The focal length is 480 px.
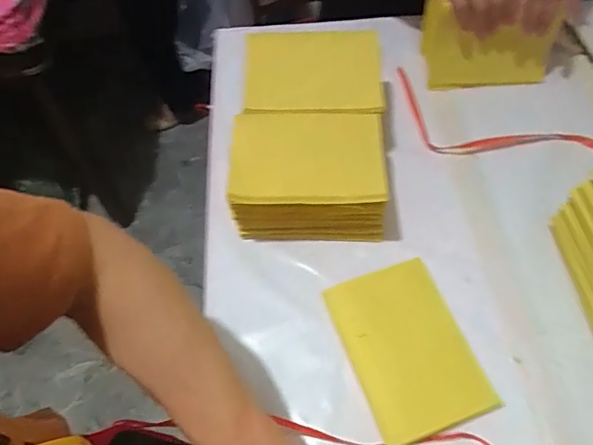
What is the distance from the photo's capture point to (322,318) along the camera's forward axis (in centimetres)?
49.8

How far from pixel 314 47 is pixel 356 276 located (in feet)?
0.924

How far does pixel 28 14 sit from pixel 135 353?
951mm

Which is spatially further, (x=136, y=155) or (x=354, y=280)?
(x=136, y=155)

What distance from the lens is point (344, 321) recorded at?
490mm

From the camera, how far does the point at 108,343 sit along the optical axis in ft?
0.959

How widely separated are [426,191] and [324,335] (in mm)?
217

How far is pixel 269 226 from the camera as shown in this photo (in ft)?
1.747

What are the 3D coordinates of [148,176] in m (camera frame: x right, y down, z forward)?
(-0.633, -0.197, 2.041)

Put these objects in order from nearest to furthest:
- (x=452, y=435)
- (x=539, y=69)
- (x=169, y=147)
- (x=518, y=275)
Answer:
(x=452, y=435), (x=518, y=275), (x=539, y=69), (x=169, y=147)

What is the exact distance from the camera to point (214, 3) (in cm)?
152.0

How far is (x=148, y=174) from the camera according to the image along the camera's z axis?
6.707 ft

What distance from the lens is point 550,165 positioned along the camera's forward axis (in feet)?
1.845

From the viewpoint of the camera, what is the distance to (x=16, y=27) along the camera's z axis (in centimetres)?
97.7

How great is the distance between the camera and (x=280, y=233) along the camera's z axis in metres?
0.540

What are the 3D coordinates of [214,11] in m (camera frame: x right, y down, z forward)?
(-0.266, -0.680, 1.542)

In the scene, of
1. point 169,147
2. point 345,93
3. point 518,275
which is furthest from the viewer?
point 169,147

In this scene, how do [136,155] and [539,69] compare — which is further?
[136,155]

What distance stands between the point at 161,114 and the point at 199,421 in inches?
69.36

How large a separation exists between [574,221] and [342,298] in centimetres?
24.8

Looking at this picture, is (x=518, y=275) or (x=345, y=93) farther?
(x=345, y=93)

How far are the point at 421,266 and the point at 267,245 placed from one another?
173 mm

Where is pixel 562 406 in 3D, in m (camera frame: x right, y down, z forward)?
(0.243, 0.168, 0.437)
